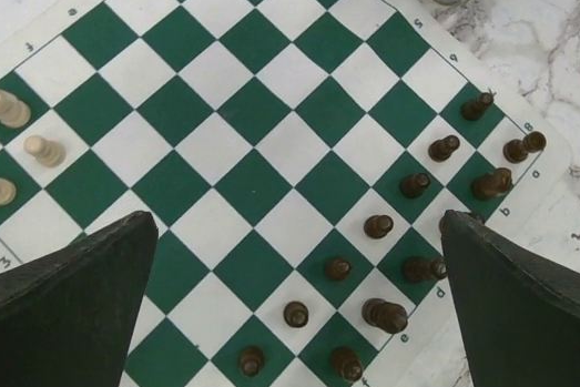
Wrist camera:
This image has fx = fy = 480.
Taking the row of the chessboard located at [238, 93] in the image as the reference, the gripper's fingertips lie below it.
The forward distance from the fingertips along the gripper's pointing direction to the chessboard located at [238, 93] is 16.5 cm.
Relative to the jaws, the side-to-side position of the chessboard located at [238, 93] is 4.7 cm to the left.
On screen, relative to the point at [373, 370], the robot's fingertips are higher.
